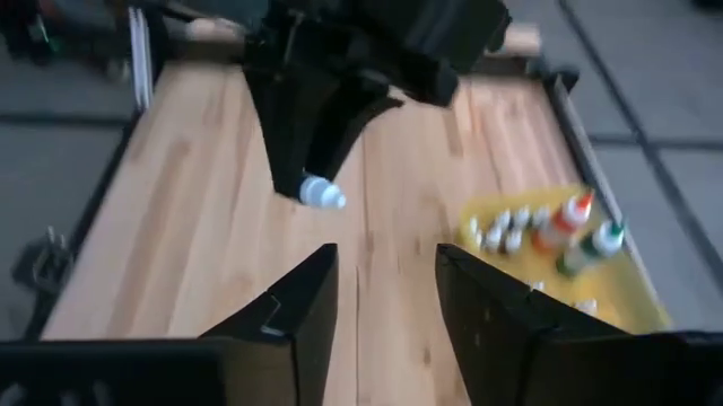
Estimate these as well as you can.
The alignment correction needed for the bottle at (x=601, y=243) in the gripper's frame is 27.3 cm to the right and 14.1 cm down.
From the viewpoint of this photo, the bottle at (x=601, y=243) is 42.7 cm away.
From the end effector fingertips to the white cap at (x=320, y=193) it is 10.4 cm.
